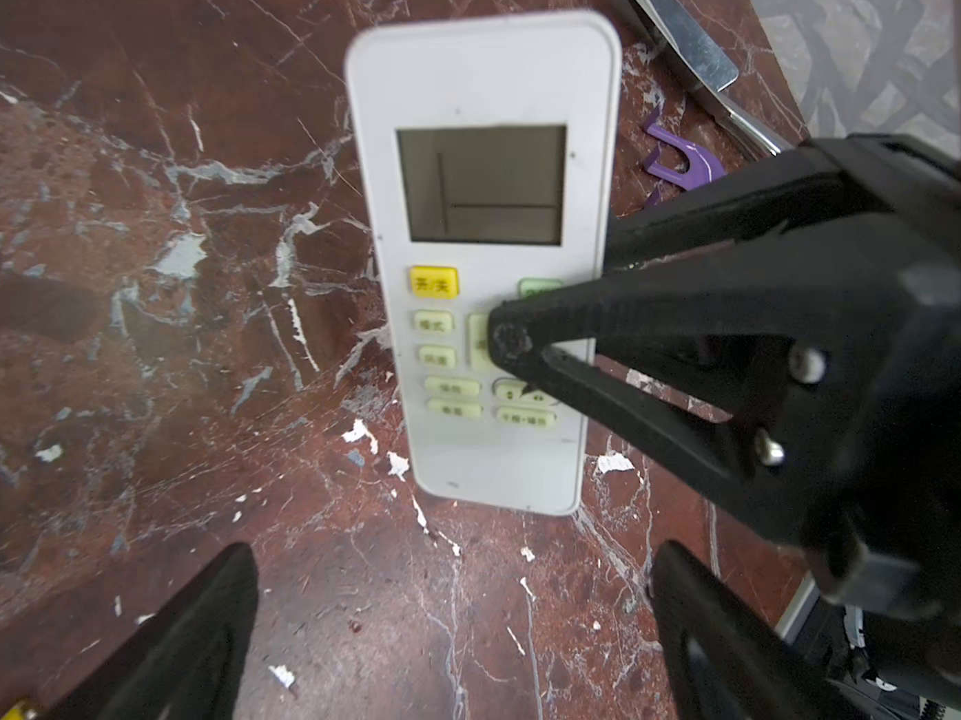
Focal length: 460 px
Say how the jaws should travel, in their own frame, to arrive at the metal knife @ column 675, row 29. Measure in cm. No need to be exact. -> 17cm right, 11cm up, 34cm forward
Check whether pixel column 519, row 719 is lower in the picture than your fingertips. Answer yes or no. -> Yes
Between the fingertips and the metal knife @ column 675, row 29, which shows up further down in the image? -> The fingertips
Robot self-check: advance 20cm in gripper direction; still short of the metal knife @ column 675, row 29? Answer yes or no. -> Yes
